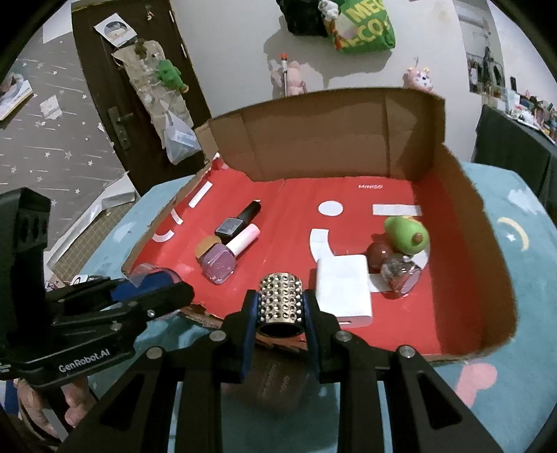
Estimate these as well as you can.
Q1. distance between the avocado toy at (406, 233) and the studded metal cylinder at (281, 300)? [centimeters] No need to be exact. Number only.
A1. 13

Q2. Depth reading at the white block at (343, 289)? [centimeters] No need to be exact. Number only.
A2. 16

Q3. I need to know: is the jar at (153, 274) nearer the camera than the studded metal cylinder at (281, 300) is? Return a boolean.
A3. False

Q4. Between the avocado toy at (406, 233) and the spot at (253, 80), which is further from where the shot was taken?
A4. spot at (253, 80)

Q5. From where this photo was taken, how far away is the spot at (162, 148)? [centimeters] No need to be exact. Number only.
A5. 104

Q6. Tell me the distance between the camera and the spot at (354, 285). [centimeters] No need to be exact. Number only.
A6. 16

